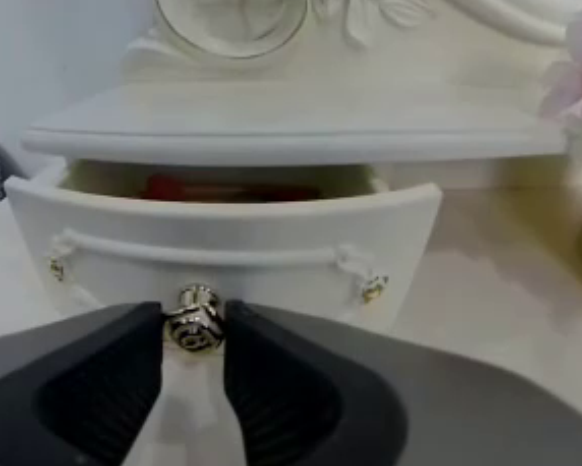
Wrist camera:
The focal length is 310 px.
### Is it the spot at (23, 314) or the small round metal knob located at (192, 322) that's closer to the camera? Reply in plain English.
Between the spot at (23, 314) and the small round metal knob located at (192, 322), the one closer to the camera is the small round metal knob located at (192, 322).

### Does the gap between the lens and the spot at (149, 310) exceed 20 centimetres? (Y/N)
N

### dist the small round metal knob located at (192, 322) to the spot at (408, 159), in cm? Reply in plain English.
The spot at (408, 159) lies at a distance from the small round metal knob located at (192, 322) of about 10.1 centimetres.

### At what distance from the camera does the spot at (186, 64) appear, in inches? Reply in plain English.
The depth of the spot at (186, 64) is 7.8 inches.

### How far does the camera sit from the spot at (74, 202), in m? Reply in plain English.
Measured from the camera, the spot at (74, 202) is 0.095 metres away.

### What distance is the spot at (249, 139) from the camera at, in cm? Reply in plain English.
The spot at (249, 139) appears at a camera distance of 10.7 centimetres.

